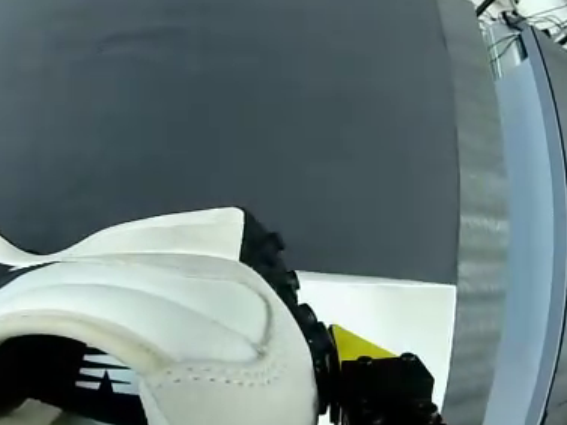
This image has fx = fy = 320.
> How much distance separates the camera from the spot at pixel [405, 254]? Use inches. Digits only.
18
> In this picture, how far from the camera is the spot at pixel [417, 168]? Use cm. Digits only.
47
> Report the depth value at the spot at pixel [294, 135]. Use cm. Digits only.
45
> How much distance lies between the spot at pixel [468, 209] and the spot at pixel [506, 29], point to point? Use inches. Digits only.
58
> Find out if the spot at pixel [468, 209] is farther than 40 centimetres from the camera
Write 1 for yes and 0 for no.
1
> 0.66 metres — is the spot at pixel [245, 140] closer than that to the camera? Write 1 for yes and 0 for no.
1
